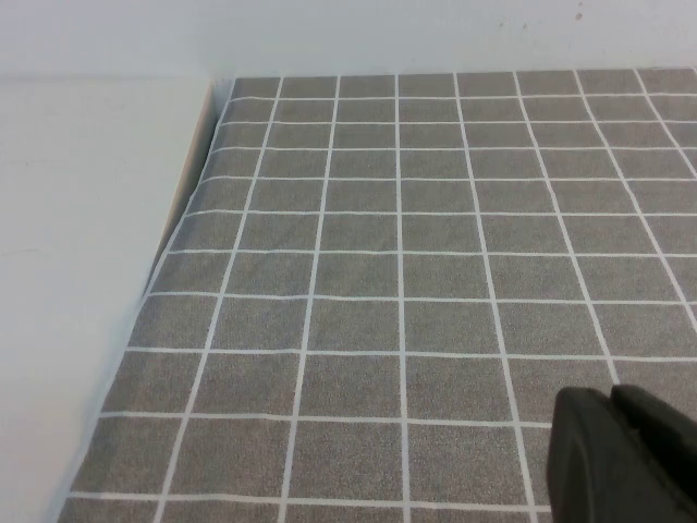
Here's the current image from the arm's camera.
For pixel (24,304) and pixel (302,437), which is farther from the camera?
pixel (24,304)
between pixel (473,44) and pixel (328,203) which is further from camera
pixel (473,44)
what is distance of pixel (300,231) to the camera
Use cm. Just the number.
40.7
